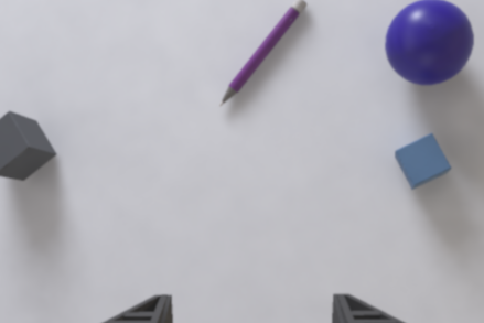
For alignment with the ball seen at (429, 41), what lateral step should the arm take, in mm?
110 right
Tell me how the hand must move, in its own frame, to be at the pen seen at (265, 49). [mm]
10 right, 34 up, 292 forward
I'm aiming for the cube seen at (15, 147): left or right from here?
left
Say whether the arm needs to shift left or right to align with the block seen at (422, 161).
right
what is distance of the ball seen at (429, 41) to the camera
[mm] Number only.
336
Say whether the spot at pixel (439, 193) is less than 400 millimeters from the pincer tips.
yes
